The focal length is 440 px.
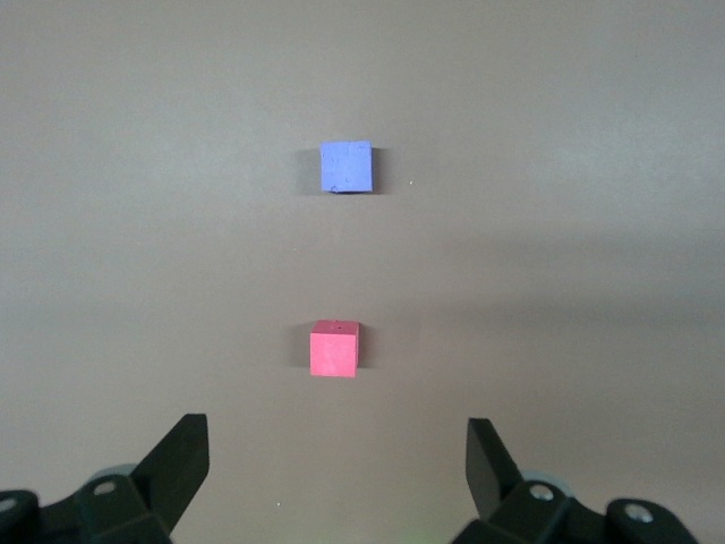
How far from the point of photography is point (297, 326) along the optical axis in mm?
636

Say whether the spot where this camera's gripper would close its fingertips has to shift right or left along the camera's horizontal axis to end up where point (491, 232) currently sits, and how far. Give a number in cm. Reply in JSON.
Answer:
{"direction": "right", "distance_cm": 18.1}

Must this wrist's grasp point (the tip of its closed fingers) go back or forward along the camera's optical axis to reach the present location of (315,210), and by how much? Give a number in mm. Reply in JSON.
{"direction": "forward", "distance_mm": 441}

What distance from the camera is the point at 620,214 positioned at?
587mm

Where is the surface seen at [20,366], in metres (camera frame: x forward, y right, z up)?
(0.667, -0.529, -0.137)

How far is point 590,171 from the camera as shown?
57.9cm

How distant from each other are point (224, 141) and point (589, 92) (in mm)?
484

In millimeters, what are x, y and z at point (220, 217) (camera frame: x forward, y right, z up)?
(613, -204, 84)

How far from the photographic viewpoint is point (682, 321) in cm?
60.8

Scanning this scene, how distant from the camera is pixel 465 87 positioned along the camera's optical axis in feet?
1.86

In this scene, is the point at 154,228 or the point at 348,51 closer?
the point at 348,51

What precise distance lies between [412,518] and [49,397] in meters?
0.60

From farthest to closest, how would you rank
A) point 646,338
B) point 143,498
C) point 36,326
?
point 36,326 → point 646,338 → point 143,498

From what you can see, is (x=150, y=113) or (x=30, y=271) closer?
(x=150, y=113)

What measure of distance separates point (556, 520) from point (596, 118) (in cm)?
59.6

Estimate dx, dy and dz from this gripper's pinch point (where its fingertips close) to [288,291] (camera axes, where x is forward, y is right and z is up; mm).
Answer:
(463, -101, 41)

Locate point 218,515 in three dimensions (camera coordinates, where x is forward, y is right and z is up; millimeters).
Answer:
(699, -238, -382)

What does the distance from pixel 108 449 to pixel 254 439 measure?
0.24m

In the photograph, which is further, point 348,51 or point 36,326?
point 36,326

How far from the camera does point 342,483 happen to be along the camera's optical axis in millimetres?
678

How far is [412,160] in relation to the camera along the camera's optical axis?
1.927 ft

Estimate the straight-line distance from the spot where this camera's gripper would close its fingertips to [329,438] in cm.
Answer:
53.5

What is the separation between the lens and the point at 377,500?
2.230ft

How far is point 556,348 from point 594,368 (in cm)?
6.3

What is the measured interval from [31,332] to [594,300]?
0.83 m

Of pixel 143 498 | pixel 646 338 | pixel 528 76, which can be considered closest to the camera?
pixel 143 498

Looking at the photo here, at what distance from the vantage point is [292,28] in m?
0.56
